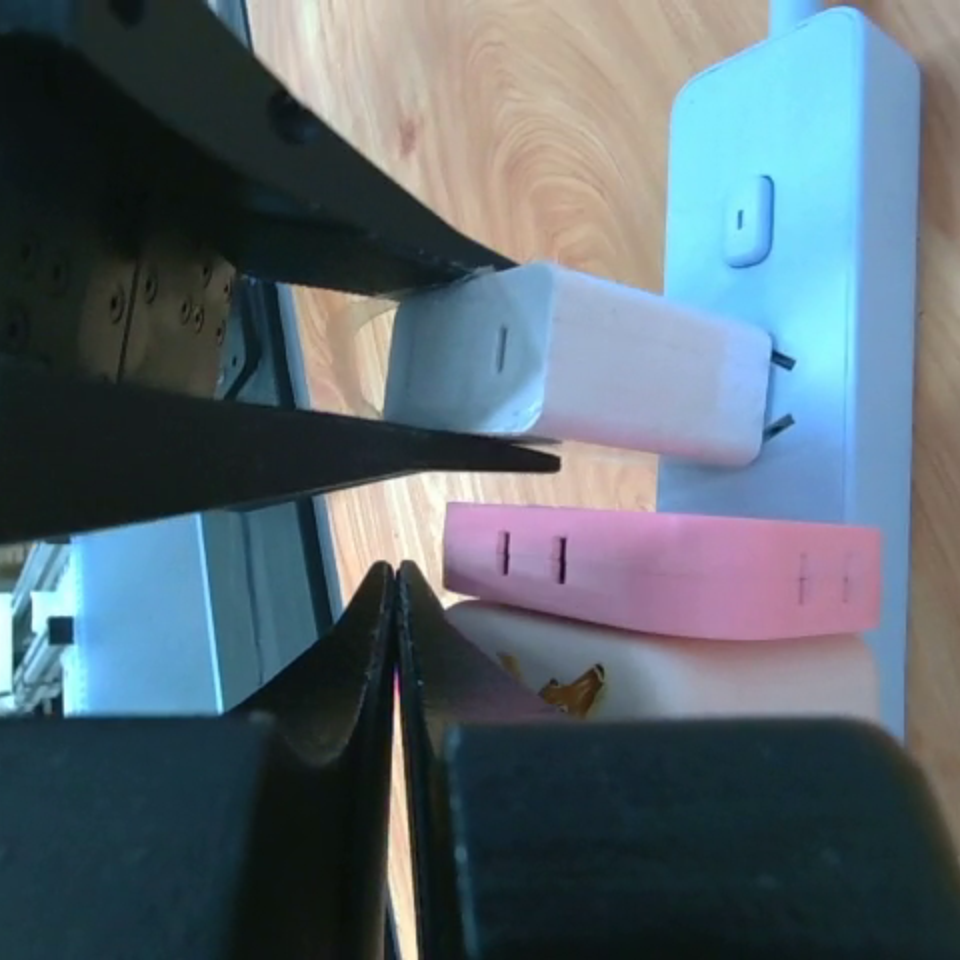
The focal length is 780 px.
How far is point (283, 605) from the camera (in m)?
0.388
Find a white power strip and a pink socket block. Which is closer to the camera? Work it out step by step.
White power strip: pixel (791, 231), depth ~ 14.9 cm
Pink socket block: pixel (681, 575), depth ~ 10.5 cm
Depths: 10.5 < 14.9
Closer: pink socket block
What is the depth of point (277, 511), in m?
0.401
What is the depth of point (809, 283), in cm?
14.5
